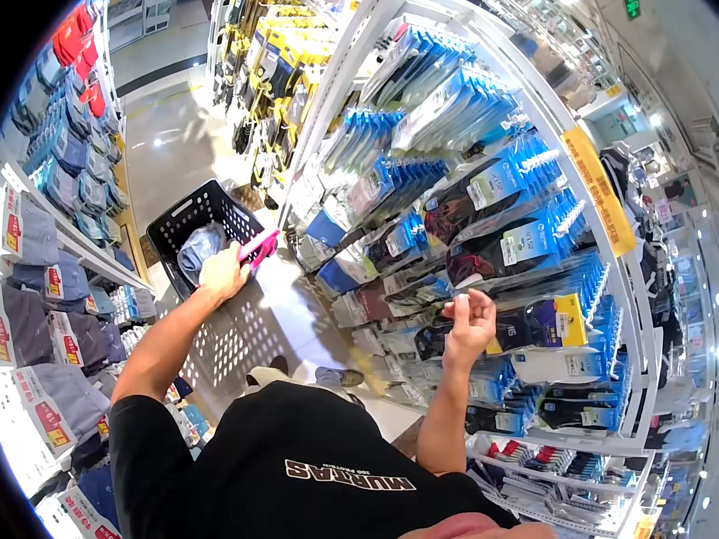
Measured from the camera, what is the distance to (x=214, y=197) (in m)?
1.10

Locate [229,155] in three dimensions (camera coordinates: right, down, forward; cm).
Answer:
(-95.8, -82.8, 171.9)

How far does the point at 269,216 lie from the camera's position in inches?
63.70

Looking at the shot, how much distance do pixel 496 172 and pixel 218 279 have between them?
0.50 meters

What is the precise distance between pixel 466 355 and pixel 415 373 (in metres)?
0.67

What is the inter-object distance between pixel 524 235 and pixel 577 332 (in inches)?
7.63

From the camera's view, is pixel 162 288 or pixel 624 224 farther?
pixel 162 288

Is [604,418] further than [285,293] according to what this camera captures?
No

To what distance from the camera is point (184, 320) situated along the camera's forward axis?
35.3cm

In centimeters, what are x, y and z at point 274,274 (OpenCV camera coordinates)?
(-50.7, 2.7, 158.3)

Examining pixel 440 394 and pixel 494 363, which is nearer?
pixel 440 394

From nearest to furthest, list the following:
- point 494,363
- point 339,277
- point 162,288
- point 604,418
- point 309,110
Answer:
point 604,418 < point 494,363 < point 309,110 < point 339,277 < point 162,288

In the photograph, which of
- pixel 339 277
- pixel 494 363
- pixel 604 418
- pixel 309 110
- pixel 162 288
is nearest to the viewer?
pixel 604 418

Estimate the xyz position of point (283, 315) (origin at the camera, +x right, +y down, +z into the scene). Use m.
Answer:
(-0.436, 0.255, 1.505)

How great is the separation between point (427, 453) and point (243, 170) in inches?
71.21

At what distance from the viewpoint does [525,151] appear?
36.5 cm

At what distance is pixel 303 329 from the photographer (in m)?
1.56

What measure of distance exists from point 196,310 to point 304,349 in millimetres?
1247

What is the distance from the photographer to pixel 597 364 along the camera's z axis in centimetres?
34.3

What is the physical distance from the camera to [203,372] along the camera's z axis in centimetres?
130.4

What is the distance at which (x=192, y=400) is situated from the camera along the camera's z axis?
1163mm

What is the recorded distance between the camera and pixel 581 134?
39.0cm

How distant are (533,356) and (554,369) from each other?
5.8 cm
